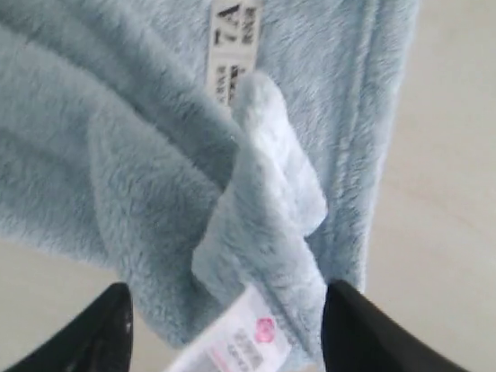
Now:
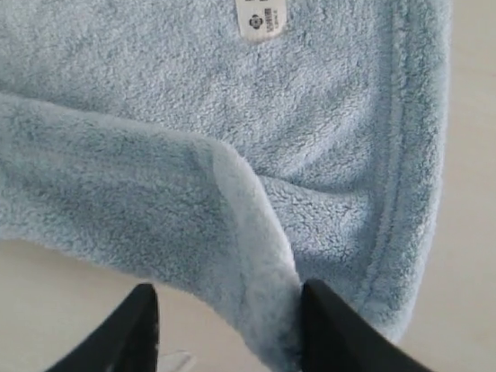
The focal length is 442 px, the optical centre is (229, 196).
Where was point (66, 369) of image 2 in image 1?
on the gripper
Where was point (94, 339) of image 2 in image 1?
on the gripper
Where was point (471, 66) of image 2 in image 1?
[401, 181]
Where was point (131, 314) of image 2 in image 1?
on the gripper
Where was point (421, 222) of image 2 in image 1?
hidden
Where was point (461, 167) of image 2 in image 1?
[380, 261]
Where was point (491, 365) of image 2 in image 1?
out of view
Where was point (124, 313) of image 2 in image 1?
on the gripper
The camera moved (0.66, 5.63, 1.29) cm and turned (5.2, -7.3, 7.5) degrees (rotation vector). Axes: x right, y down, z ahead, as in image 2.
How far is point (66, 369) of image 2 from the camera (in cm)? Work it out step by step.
Same point in image 1: it moves with the camera, so can't triangulate
Depth by eye ≈ 7.5 cm
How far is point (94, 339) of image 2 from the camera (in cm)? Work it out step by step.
Same point in image 1: it moves with the camera, so can't triangulate
Depth by eye ≈ 8.7 cm
